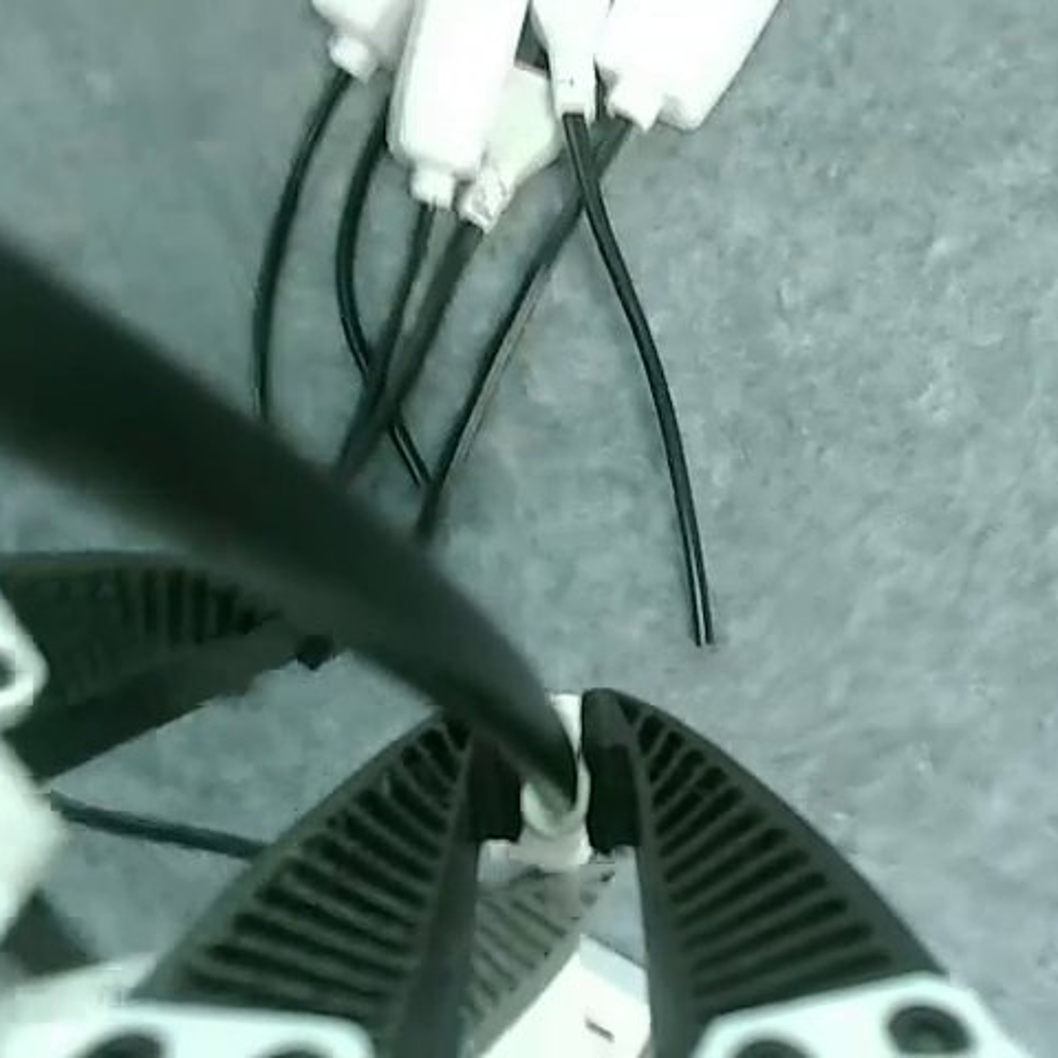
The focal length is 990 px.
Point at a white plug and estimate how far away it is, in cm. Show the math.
Pixel: (671, 56)
Edges: (600, 65), (741, 65)
Apparent size = 741 − 600 = 141 px
Real size ≈ 3.3 cm
Depth = focal length × real size / apparent size = 990 × 3.3 / 141 = 23.2 cm
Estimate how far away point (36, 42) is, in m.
0.271
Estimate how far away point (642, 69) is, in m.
0.226
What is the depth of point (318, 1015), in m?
0.076
